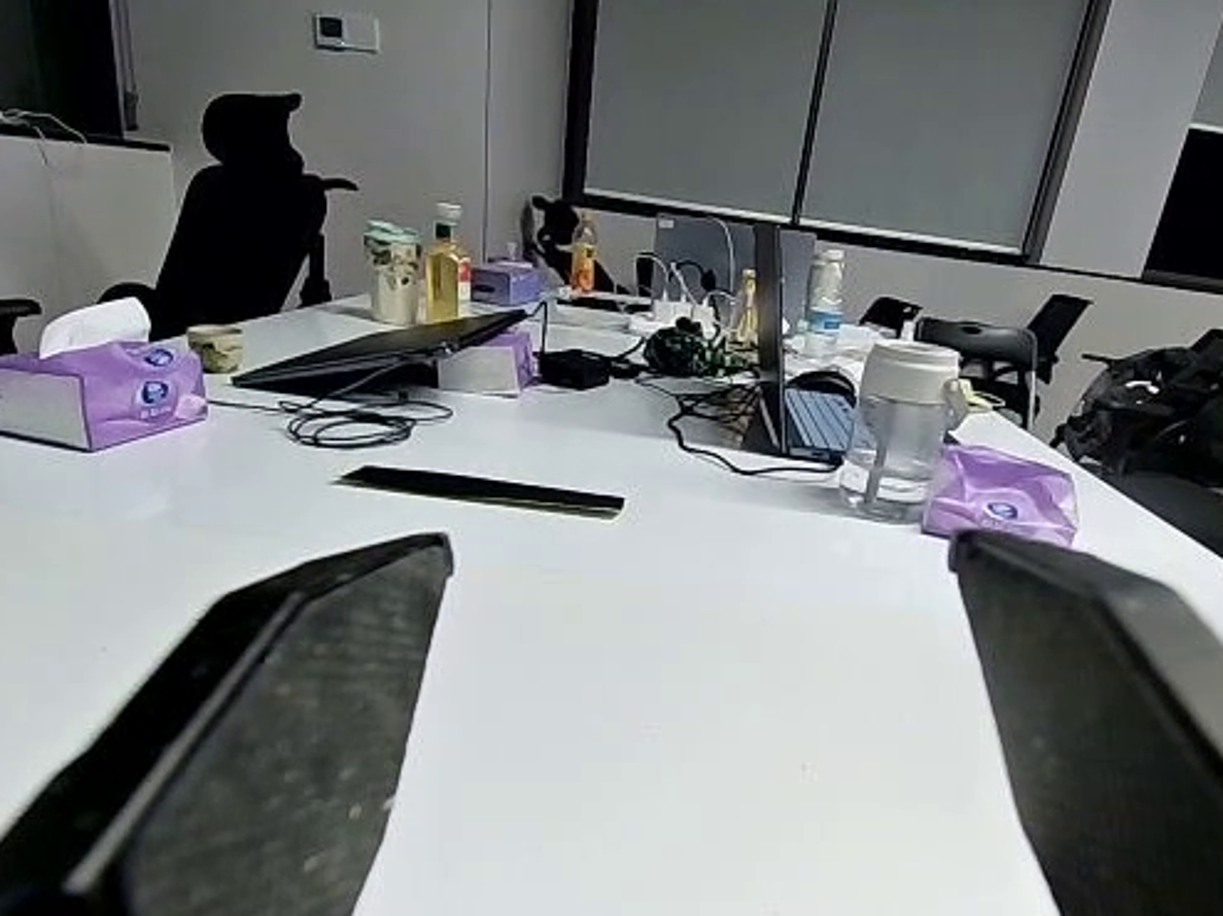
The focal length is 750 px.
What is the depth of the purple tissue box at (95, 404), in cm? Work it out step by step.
Real size ≈ 7.8 cm
Edge pixels: (88, 348), (101, 448)
Size in the image = √((101 − 88)² + (448 − 348)²) = 101 px
Distance from the camera = focal length × real size ÷ size in the image = 750 × 7.8 ÷ 101 = 57.9 cm
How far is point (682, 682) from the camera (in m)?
0.391
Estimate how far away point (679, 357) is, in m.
1.073
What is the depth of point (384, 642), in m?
0.083
